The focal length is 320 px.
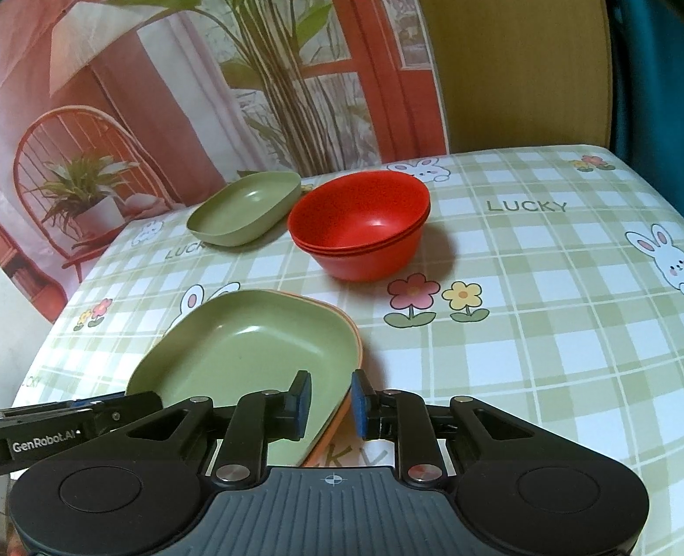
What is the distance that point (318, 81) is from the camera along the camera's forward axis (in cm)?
41.2

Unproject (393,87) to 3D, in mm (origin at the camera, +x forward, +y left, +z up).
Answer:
(408, -75, 275)

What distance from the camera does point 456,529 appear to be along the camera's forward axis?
1.53 inches

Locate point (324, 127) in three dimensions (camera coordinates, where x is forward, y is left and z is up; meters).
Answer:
(0.473, 0.026, 0.235)

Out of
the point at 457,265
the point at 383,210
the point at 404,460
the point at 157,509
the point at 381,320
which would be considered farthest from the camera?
the point at 383,210

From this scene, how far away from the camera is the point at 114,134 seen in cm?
44.9

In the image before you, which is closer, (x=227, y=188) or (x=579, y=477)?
(x=579, y=477)

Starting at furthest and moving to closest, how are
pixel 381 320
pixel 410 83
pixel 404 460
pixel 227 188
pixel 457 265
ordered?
pixel 227 188, pixel 410 83, pixel 457 265, pixel 381 320, pixel 404 460

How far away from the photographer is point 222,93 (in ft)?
1.405

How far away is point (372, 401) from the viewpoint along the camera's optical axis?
3.84 inches

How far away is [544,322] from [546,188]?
0.654ft

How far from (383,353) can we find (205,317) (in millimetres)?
129

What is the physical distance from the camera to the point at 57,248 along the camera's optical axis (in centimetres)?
61.6

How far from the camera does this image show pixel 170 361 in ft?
0.649

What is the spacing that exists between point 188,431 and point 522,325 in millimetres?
216

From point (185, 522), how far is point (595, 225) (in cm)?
36.6

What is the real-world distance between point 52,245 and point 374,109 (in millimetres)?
833

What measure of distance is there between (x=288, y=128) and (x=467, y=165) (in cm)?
27.7

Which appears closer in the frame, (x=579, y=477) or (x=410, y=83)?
(x=579, y=477)

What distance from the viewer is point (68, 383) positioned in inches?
10.97

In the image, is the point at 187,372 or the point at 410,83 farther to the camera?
the point at 410,83

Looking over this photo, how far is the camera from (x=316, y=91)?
425mm

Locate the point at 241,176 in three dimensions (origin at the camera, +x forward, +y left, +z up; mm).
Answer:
(553, 181, 186)
